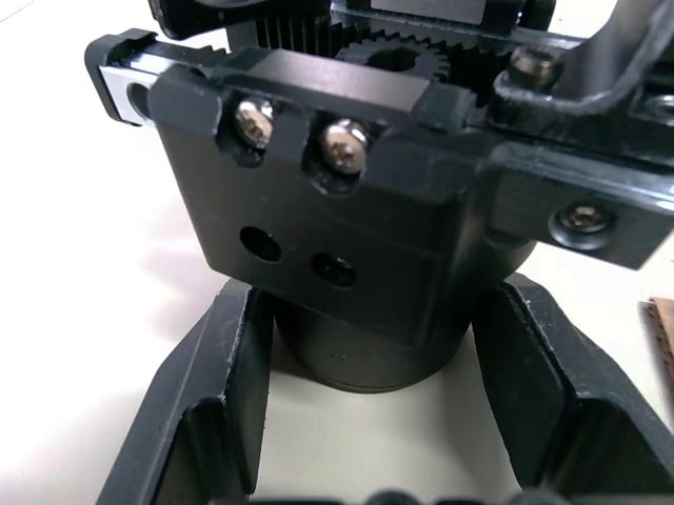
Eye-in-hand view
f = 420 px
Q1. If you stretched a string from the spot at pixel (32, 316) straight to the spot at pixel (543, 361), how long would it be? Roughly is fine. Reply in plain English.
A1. About 5in, straight-line.

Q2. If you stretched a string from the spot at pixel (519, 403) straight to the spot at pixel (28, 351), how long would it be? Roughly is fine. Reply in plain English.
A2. About 4in, straight-line.

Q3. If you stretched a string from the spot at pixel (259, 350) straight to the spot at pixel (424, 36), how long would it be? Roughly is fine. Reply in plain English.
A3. About 2in, straight-line.

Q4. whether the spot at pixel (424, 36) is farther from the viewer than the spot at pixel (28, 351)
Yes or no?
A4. no

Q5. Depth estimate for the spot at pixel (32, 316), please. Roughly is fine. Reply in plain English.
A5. 4in or so.

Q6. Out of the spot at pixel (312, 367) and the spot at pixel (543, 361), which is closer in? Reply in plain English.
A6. It looks like the spot at pixel (543, 361) is nearer.

